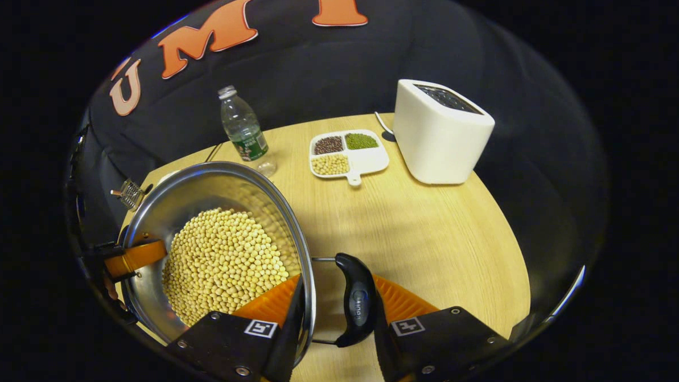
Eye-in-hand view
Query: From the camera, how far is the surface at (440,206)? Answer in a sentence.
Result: That's 0.269 meters.
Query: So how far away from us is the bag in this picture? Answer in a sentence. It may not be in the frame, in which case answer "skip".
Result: skip
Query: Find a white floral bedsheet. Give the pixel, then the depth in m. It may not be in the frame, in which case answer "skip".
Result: skip
